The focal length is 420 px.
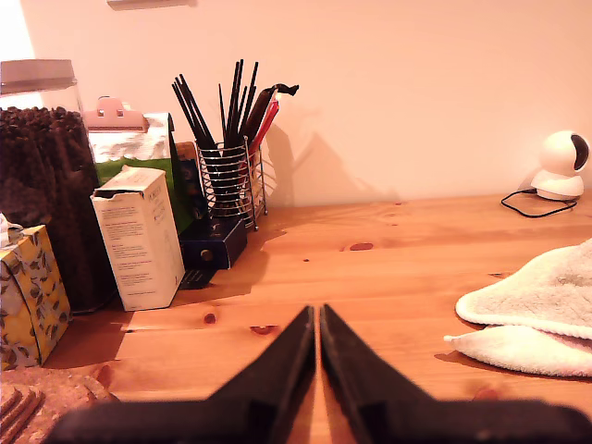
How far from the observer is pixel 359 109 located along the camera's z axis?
2.531 ft

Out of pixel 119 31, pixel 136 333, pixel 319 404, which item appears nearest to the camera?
pixel 319 404

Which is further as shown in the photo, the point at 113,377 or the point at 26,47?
the point at 26,47

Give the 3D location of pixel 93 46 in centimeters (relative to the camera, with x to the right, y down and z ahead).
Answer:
(-38.0, -33.0, 75.3)

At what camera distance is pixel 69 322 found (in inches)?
18.47

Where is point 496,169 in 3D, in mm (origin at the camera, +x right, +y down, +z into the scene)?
(362, -116, 802)

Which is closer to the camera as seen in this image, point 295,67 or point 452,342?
point 452,342

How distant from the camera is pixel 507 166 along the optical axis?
798mm

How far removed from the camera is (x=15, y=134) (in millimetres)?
414

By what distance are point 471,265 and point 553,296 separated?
102 millimetres

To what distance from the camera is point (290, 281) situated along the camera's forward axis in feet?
1.683

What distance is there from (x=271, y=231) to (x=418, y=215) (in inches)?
9.35

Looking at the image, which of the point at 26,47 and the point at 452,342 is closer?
the point at 452,342

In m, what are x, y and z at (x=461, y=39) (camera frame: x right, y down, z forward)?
(0.264, -0.327, 0.719)

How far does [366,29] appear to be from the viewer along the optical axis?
2.363 feet

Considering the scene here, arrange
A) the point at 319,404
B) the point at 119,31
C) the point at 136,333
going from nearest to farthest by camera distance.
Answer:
the point at 319,404 → the point at 136,333 → the point at 119,31

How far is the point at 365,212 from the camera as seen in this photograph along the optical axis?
2.326ft

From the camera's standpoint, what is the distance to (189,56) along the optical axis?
2.472 ft

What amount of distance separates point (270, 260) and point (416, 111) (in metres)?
0.411

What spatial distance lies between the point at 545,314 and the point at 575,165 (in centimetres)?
46.2

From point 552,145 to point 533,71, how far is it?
13.7cm

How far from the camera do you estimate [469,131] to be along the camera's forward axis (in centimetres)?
77.8

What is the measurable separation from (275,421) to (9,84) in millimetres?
483
